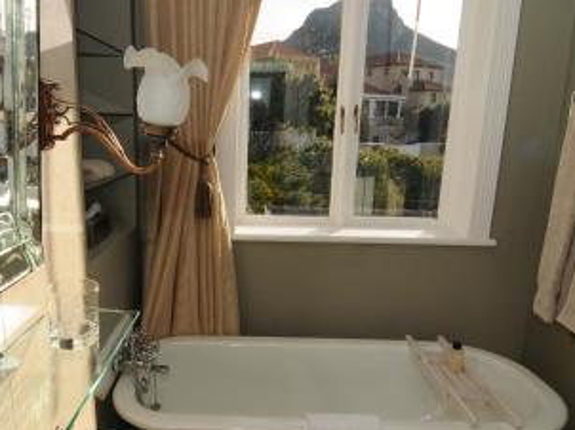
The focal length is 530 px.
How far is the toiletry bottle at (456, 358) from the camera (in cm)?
226.6
